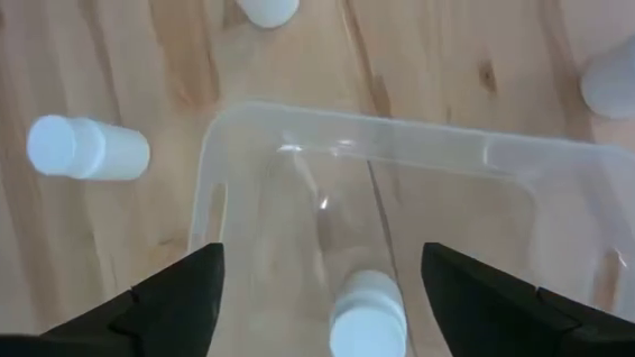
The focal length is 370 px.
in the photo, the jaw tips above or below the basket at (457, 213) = below
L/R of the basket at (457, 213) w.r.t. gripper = right
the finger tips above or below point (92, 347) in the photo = above
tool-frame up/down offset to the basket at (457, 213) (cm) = down 3.5
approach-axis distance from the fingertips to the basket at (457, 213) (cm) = 12.1
